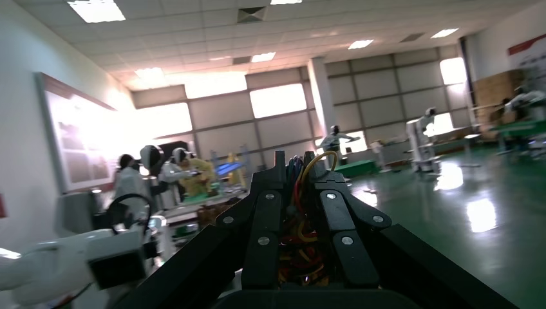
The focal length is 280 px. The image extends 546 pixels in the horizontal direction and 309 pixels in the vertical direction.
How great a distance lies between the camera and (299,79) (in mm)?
7018

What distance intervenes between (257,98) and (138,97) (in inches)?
108.53

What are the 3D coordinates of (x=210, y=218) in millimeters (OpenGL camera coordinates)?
(-594, -559, -2546)

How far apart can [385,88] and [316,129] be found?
2.17 metres

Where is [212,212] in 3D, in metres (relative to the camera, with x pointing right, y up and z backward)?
(-0.574, -0.498, -2.538)

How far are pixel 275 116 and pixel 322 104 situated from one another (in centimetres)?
118.5

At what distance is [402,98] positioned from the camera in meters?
7.43

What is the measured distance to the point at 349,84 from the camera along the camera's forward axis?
7245 millimetres

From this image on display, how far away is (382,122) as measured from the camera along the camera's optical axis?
7375mm

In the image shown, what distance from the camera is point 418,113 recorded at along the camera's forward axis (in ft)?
24.55

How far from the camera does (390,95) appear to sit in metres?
7.37

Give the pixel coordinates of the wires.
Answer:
[299,213]

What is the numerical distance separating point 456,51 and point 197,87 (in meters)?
6.89

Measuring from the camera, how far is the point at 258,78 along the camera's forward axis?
271.15 inches

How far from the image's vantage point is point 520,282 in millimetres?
2059
